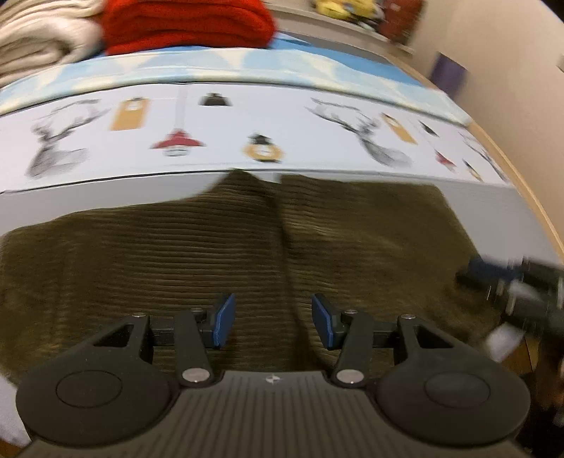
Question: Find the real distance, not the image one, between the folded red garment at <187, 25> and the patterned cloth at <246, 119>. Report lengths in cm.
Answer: 50.6 cm

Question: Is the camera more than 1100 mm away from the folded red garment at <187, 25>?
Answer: no

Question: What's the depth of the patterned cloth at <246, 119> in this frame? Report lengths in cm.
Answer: 44.6 cm

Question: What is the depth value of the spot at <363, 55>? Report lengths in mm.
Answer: 1063 mm

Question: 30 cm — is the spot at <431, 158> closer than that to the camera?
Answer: no

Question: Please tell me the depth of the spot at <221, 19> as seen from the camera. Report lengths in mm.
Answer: 591 mm

